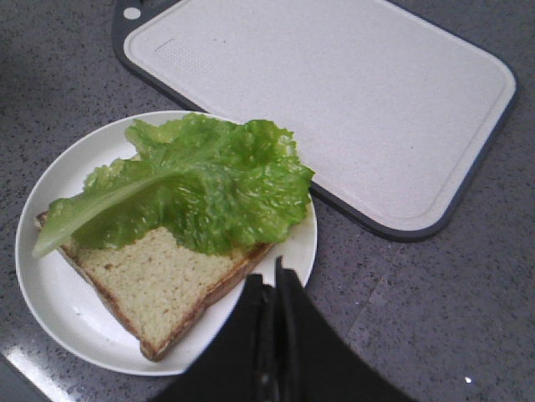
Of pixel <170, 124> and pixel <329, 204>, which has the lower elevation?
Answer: pixel <329, 204>
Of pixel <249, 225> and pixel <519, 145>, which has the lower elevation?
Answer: pixel <519, 145>
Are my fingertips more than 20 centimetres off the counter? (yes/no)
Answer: No
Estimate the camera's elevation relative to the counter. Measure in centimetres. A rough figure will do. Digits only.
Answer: 26
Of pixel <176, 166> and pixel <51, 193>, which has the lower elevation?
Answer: pixel <51, 193>
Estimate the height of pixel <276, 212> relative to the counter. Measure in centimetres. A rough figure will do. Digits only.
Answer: 4
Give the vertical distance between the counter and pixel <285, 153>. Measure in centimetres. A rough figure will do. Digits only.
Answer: 3
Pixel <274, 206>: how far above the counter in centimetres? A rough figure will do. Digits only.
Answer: 4
